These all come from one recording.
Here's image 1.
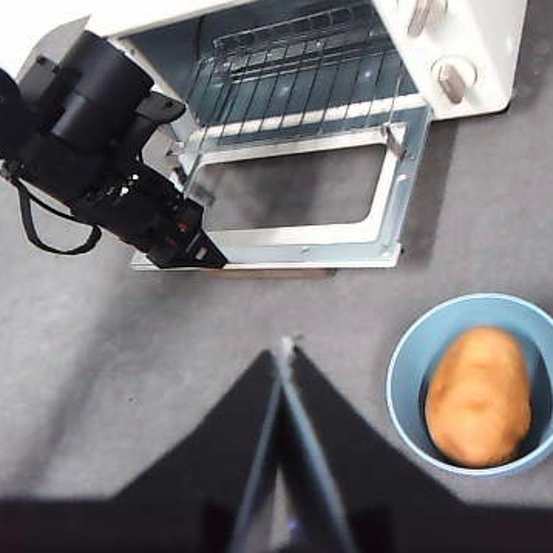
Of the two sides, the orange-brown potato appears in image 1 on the right.
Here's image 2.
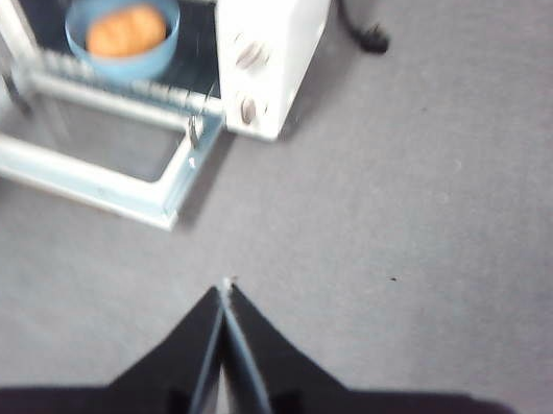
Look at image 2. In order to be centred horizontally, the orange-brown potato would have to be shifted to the right.
